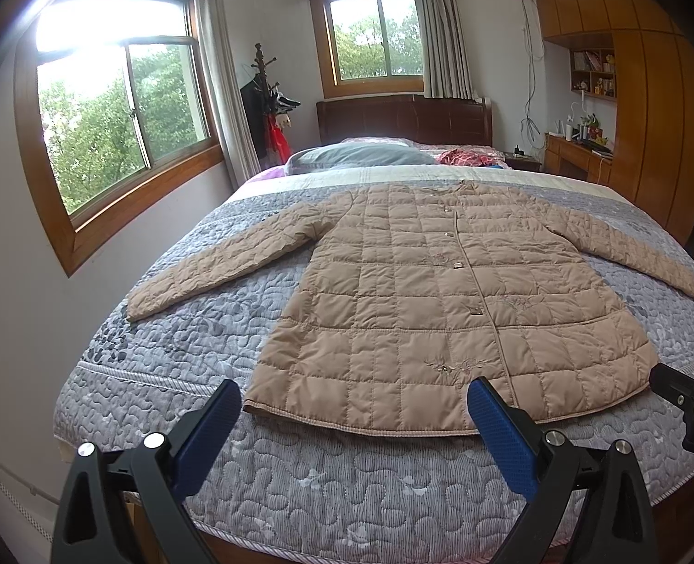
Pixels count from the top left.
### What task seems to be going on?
A robot with grippers seems to be about to fold a garment laid out flat.

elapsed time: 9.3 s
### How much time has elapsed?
The elapsed time is 9.3 seconds.

### Pixel (120,311) from the tan quilted coat at (428,308), distance?
58.2 cm

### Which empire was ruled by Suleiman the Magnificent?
The Ottoman Empire

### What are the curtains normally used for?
They are used to block light and give privacy at the windows.

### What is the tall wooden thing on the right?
A wardrobe or cabinet

### Tell me how much more distant the red cloth at (469,158) is than the tan quilted coat at (428,308).
126.3 cm

